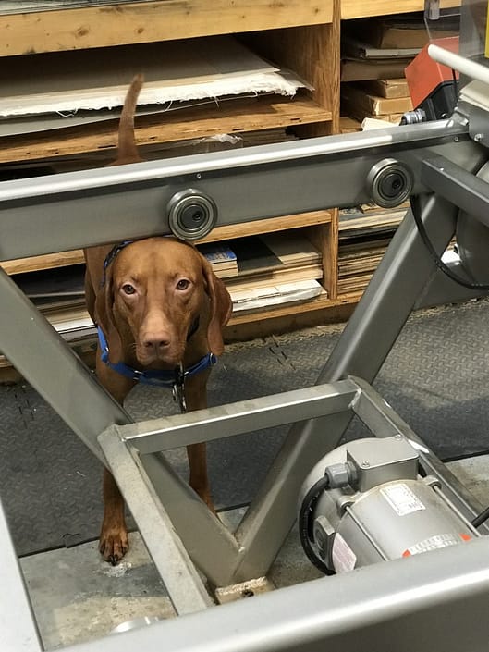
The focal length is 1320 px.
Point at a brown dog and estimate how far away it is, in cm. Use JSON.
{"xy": [152, 327], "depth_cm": 218.4}
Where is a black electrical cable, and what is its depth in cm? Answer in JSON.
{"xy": [309, 523], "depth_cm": 195.4}
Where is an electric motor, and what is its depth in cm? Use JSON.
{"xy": [374, 507], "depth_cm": 178.2}
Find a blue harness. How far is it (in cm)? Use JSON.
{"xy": [151, 374], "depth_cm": 238.6}
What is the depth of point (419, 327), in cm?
322.7
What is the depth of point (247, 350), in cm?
319.6
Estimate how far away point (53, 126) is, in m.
2.81
